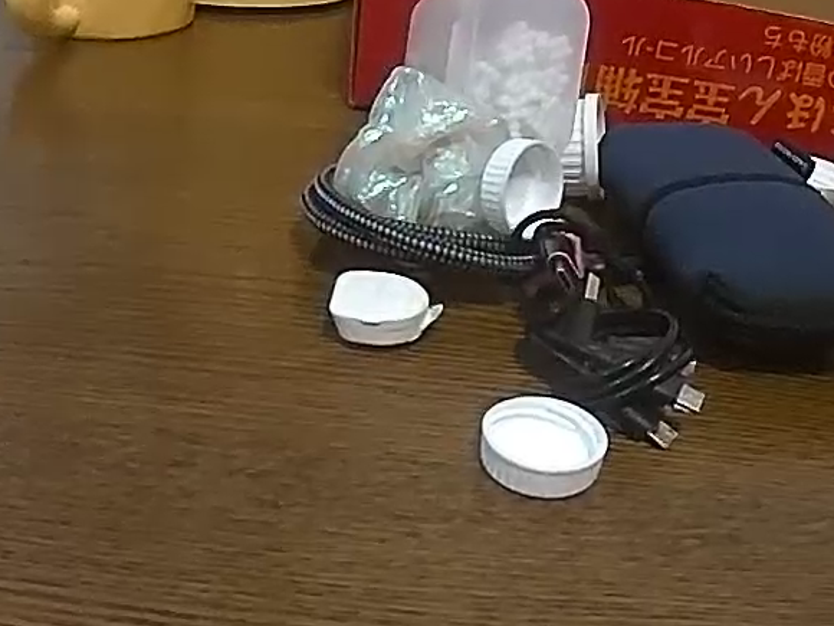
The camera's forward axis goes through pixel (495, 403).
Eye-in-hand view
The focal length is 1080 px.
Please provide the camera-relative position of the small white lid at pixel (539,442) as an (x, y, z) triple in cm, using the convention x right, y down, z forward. 1.4, 1.5, 25.5
